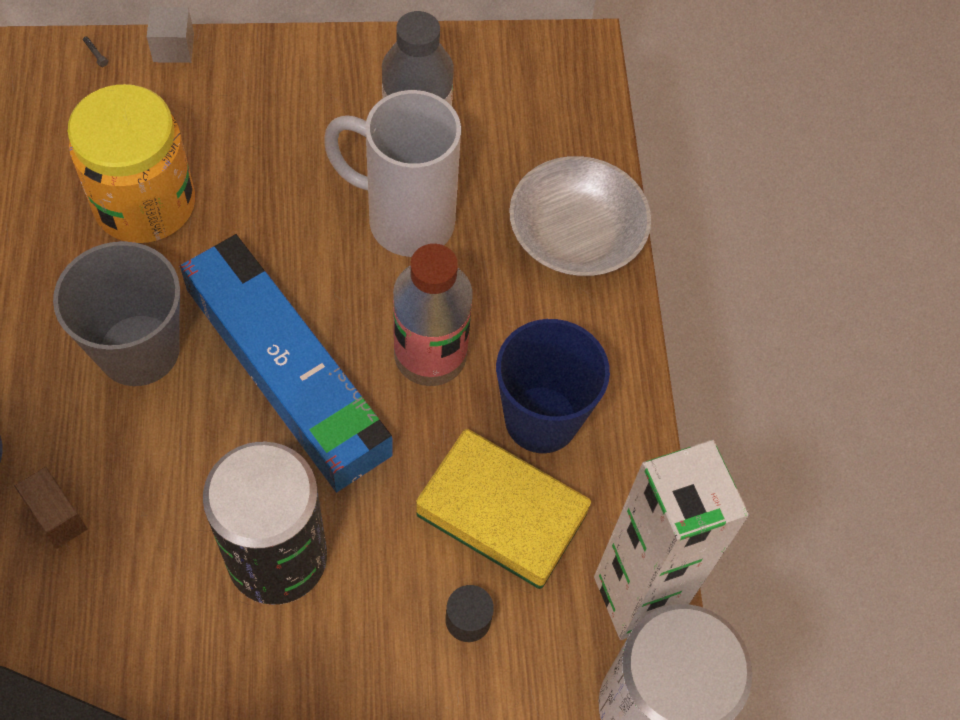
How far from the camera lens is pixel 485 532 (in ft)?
2.791

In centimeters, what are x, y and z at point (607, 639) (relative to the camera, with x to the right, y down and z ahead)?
(8.3, 18.3, 85.0)

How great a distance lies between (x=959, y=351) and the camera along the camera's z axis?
1813 mm

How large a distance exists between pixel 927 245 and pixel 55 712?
4.826 feet

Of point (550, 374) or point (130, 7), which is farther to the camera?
point (130, 7)

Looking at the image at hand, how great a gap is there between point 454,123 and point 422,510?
0.872ft

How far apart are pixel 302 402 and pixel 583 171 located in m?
0.291

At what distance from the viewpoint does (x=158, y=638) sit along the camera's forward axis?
835 mm

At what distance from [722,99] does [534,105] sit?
40.24 inches

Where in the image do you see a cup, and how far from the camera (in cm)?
[122,310], 92.6 cm

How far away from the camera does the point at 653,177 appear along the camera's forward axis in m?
1.920

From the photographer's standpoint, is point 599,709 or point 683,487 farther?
point 599,709

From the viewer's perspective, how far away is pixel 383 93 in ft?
3.104

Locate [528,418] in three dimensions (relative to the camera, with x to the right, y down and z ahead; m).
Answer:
(0.031, 0.038, 0.839)

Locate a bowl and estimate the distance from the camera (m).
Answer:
[580,216], 0.994 m

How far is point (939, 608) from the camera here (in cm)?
164.2

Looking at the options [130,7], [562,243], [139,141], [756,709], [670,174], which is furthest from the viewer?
[670,174]

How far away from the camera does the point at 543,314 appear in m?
0.958

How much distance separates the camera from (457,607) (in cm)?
82.6
